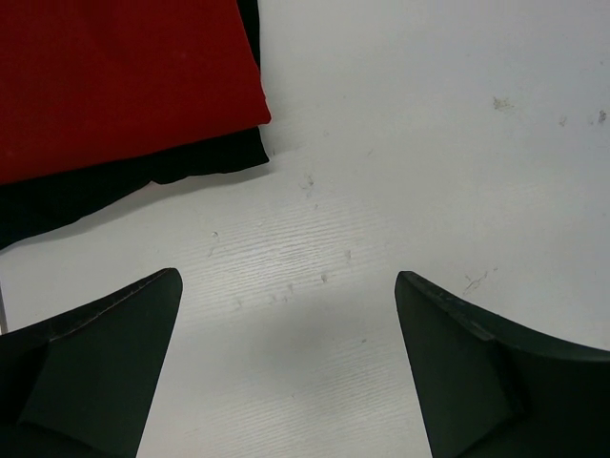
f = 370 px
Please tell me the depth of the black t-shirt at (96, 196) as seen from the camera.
I'd estimate 29.1 centimeters.
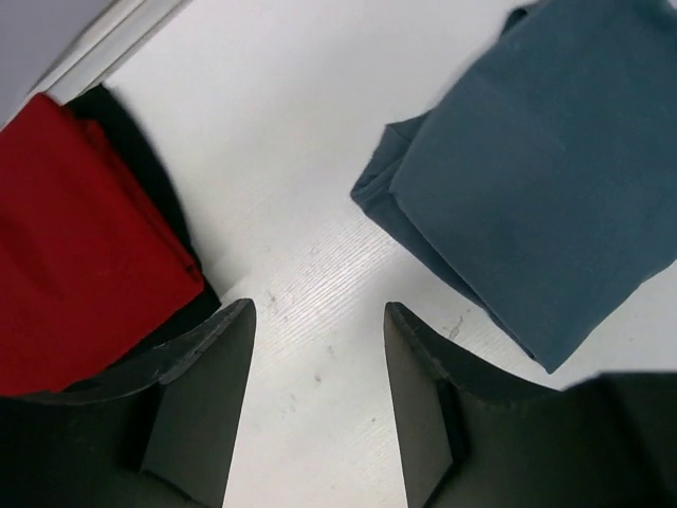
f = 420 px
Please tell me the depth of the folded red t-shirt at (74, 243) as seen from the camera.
I'd estimate 33.0 centimeters.
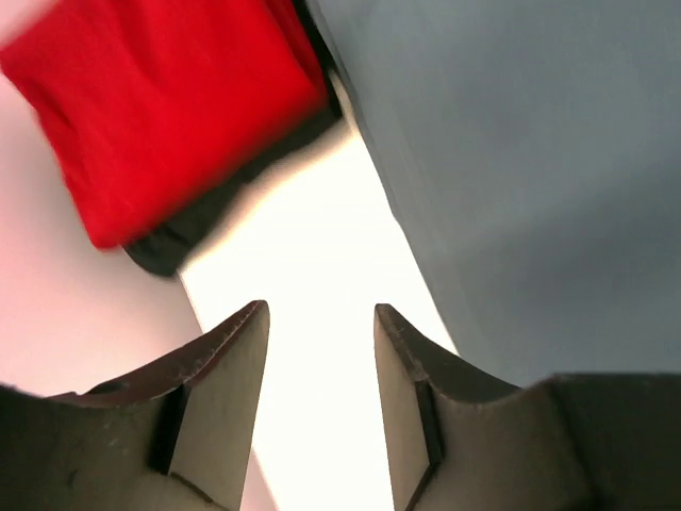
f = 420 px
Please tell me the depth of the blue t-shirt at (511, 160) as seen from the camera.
I'd estimate 24.9 centimeters.
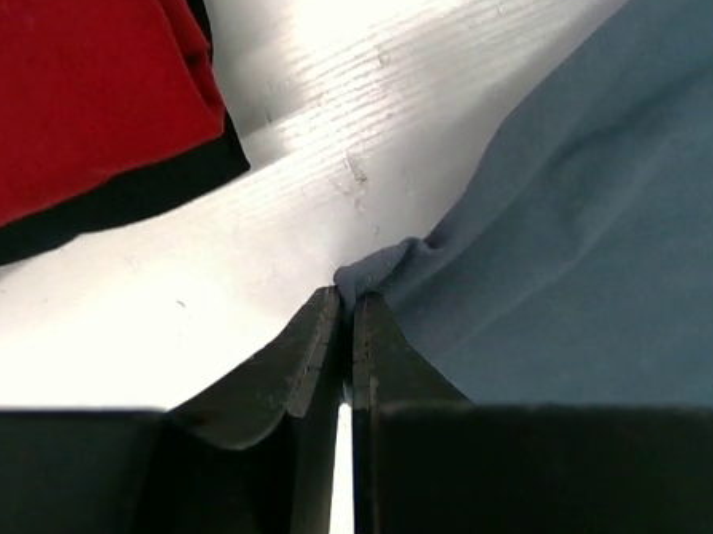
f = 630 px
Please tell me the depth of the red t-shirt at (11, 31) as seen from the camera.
I'd estimate 16.4 centimeters.
